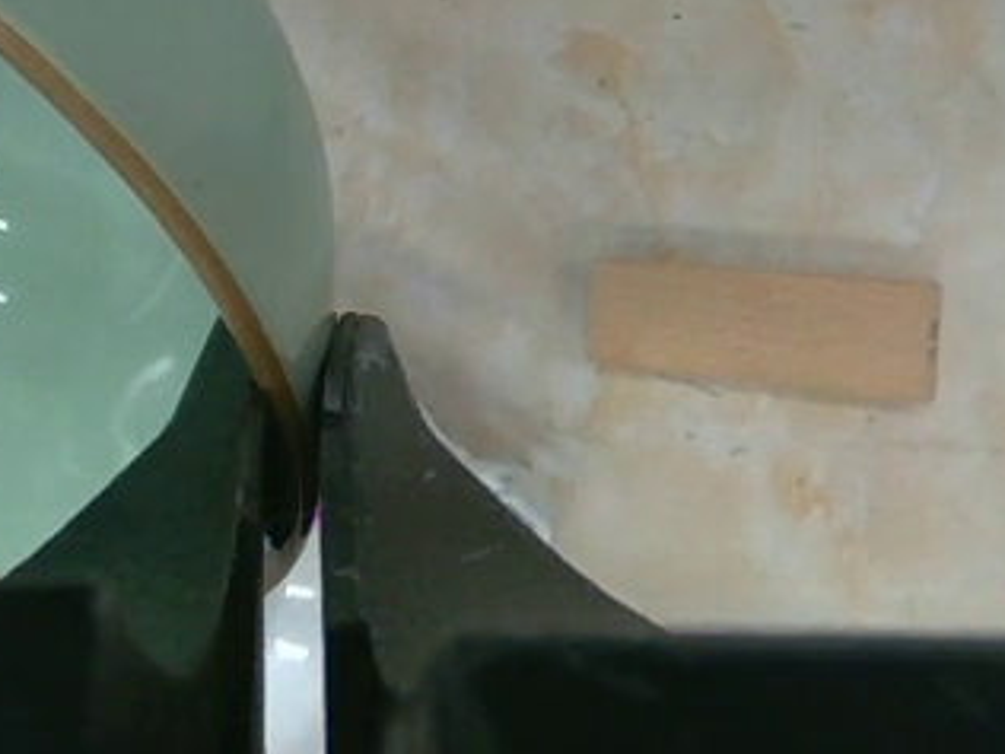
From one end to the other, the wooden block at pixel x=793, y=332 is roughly 8 centimetres.
